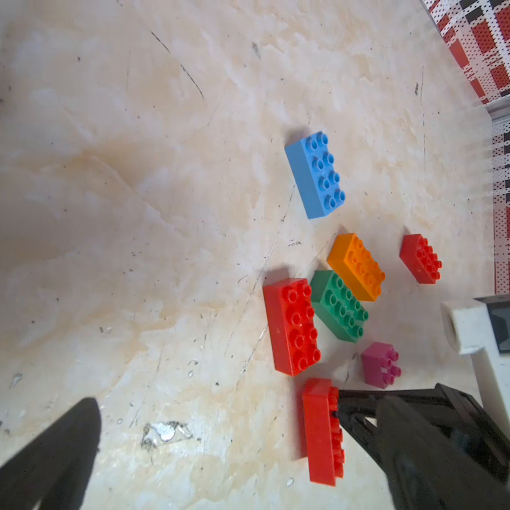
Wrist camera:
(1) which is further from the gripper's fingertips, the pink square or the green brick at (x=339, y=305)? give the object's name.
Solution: The pink square
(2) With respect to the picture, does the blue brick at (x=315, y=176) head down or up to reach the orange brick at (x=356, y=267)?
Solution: Down
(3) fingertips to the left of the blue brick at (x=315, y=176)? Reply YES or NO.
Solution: YES
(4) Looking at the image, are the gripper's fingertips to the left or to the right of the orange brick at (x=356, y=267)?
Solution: Left
